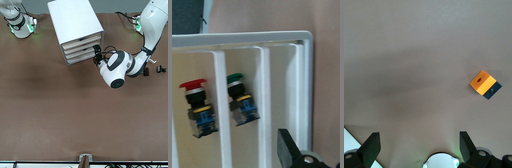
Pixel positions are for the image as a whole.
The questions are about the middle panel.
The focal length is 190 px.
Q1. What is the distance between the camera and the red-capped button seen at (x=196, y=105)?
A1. 10.0 inches.

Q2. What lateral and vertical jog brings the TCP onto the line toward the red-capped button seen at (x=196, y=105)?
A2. 1.7 inches left; 0.2 inches up.

